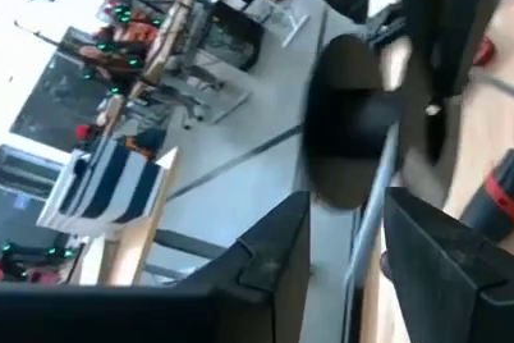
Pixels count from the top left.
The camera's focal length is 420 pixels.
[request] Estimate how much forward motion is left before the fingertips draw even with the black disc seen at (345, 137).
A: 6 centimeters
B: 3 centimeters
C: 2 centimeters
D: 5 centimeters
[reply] D
